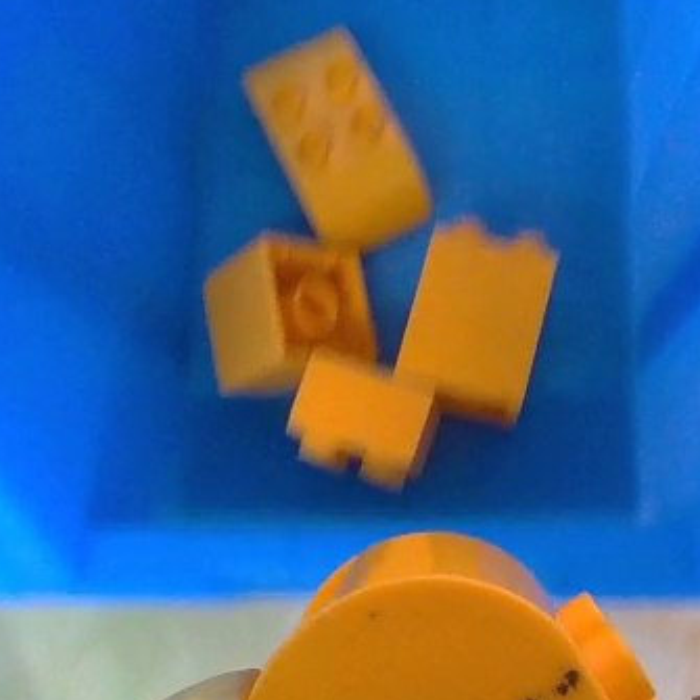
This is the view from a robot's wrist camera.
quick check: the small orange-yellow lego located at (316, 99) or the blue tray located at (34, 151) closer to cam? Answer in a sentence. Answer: Measured from the camera, the closer of the small orange-yellow lego located at (316, 99) and the blue tray located at (34, 151) is the blue tray.
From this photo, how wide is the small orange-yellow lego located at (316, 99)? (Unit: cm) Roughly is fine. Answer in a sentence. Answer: To grasp the small orange-yellow lego located at (316, 99), the gripper must open about 3 cm.
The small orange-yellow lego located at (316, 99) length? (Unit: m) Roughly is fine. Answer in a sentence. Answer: The longest measurement of the small orange-yellow lego located at (316, 99) is around 0.06 m.
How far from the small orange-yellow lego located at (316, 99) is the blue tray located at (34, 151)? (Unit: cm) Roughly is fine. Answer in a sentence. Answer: As the crow flies, the blue tray located at (34, 151) to the small orange-yellow lego located at (316, 99) is 9 cm.
